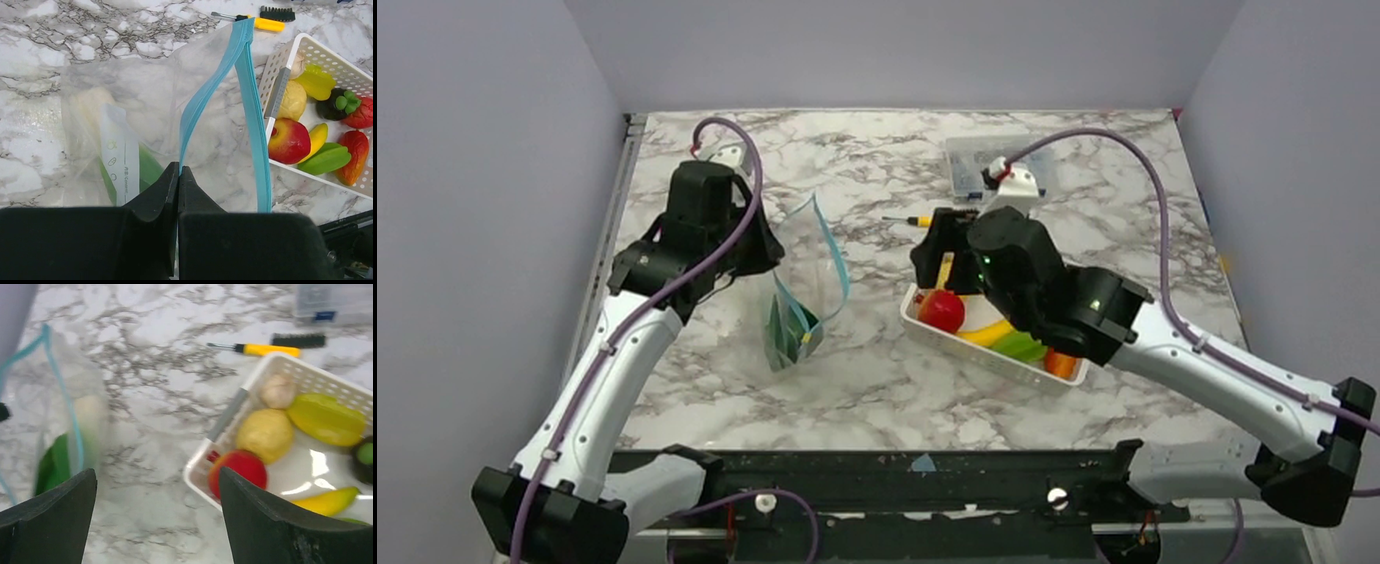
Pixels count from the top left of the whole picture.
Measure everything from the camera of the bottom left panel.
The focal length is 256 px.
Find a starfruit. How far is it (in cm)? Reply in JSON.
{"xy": [327, 418], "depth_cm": 32.1}
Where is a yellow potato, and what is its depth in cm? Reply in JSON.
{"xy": [268, 434], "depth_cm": 31.9}
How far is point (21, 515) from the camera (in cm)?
8.2
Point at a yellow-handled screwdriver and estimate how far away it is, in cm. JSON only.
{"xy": [262, 348], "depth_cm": 40.3}
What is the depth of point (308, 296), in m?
0.38
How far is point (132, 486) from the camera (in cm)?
44.9
